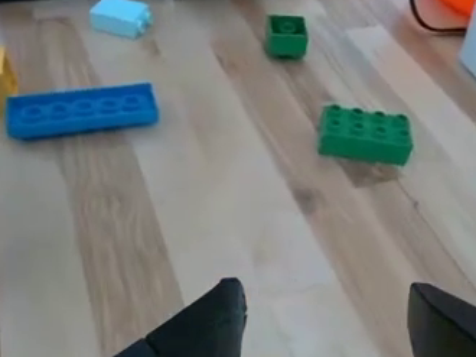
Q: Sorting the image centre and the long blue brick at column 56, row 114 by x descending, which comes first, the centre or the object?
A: The centre.
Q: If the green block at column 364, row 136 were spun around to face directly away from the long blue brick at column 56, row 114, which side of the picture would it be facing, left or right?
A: Right.
